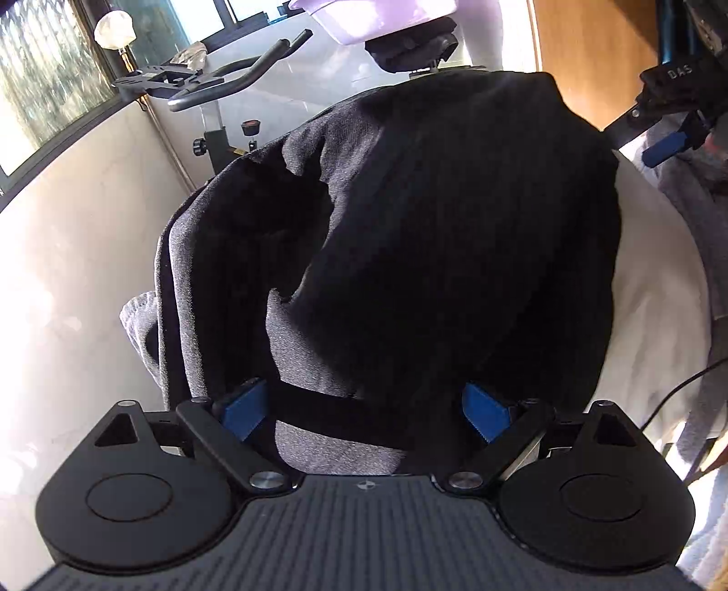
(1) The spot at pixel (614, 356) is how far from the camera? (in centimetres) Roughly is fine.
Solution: Roughly 18 centimetres.
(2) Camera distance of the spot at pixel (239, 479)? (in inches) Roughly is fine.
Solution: The spot at pixel (239, 479) sits about 2 inches away.
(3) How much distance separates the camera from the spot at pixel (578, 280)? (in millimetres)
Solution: 160 millimetres.
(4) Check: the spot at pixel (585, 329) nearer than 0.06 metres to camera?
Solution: No
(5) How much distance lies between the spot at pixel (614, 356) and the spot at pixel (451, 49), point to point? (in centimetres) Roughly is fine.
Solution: Just about 74 centimetres.
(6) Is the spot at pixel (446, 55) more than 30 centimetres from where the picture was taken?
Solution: Yes
